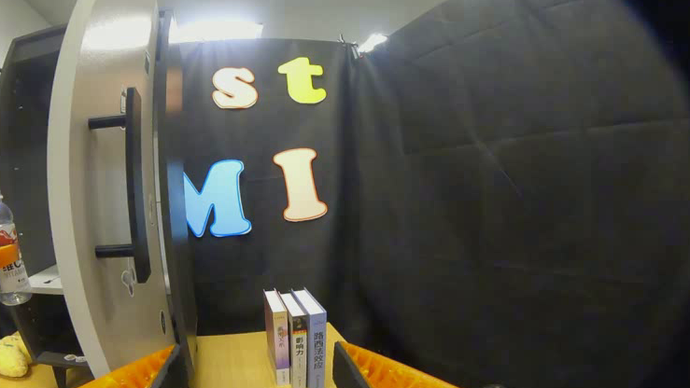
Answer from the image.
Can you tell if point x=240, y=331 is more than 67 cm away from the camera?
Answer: yep
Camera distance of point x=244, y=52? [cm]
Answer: around 108.6 cm
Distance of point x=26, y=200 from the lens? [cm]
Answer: around 33.9 cm
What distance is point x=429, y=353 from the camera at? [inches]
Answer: around 30.9 in
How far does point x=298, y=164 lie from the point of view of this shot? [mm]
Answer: around 1065 mm
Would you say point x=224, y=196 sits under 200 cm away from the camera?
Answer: yep
